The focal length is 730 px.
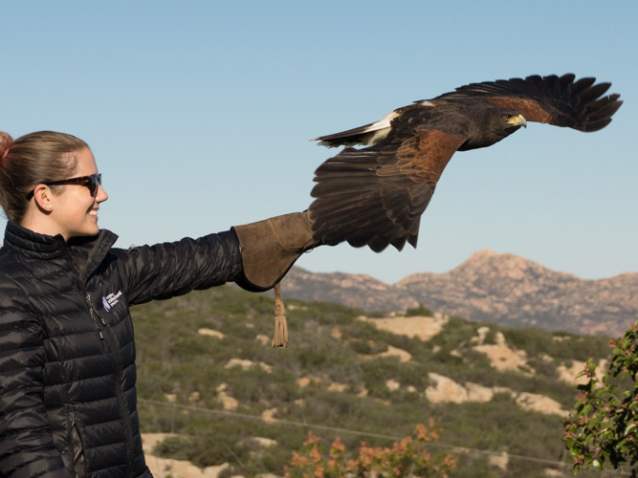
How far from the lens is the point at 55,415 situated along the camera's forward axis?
2.17m

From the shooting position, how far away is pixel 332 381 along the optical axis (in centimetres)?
1954

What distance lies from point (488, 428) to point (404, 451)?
8.40 metres

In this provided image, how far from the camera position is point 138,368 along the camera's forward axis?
18.1m

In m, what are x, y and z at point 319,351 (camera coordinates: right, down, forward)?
(0.00, 3.25, 21.25)

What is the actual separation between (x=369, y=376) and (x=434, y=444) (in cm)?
734

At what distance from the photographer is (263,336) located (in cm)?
2279

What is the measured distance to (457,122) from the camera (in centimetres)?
545

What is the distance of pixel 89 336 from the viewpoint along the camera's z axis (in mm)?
2264

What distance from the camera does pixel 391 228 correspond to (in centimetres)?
385

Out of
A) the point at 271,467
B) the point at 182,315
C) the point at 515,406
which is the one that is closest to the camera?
the point at 271,467

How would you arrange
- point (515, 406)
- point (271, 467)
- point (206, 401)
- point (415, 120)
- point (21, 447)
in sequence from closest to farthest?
point (21, 447)
point (415, 120)
point (271, 467)
point (206, 401)
point (515, 406)

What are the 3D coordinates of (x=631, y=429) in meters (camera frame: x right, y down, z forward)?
(1.74, 1.06, 4.10)

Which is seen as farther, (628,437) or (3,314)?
(628,437)

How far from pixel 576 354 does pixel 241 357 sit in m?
12.7

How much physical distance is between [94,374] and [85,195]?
56 cm

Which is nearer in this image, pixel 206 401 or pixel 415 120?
pixel 415 120

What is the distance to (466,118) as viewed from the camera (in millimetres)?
5534

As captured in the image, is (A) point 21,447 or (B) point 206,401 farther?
(B) point 206,401

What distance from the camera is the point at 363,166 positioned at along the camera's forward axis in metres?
4.52

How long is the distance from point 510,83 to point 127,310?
20.3ft

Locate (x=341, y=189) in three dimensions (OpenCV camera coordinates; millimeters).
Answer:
(121, -272, 4049)

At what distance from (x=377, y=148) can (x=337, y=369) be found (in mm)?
15680
